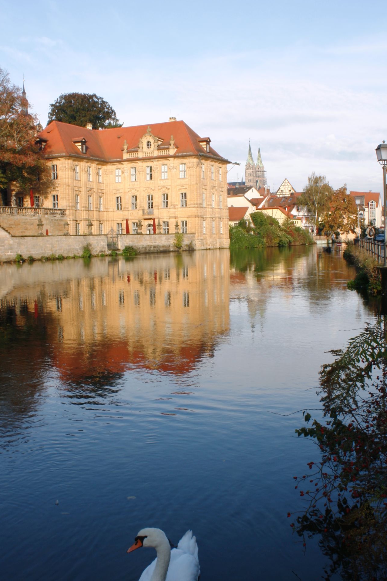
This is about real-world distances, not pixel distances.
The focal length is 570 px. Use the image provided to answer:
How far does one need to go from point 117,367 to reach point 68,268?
2492 centimetres

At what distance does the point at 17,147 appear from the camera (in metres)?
49.2

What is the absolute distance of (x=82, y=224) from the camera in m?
64.1

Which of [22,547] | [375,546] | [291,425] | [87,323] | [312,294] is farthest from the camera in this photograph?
[312,294]

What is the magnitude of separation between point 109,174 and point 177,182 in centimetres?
865

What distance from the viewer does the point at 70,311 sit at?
16567mm

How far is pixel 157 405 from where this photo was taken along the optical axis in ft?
26.1

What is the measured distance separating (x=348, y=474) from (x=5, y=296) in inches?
709

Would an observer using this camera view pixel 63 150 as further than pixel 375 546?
Yes

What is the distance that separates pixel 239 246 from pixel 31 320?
2414 inches

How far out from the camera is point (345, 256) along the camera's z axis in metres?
44.6

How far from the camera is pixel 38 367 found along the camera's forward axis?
1019 centimetres

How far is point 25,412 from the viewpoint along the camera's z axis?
775cm

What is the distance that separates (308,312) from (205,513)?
38.1 feet

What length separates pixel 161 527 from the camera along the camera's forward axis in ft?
15.6

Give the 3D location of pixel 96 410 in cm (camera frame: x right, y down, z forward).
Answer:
(-135, 166, 785)

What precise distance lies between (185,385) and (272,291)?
1321 centimetres

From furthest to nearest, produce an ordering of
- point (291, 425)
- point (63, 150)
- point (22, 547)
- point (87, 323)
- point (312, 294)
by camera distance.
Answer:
point (63, 150) → point (312, 294) → point (87, 323) → point (291, 425) → point (22, 547)

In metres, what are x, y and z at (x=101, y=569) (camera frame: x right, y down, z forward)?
(-0.70, 2.13, 4.29)

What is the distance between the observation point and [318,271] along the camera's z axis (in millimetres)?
32810

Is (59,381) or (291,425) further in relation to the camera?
(59,381)

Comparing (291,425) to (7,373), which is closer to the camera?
(291,425)

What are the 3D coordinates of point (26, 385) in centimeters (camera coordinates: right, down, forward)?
(-268, 153, 905)
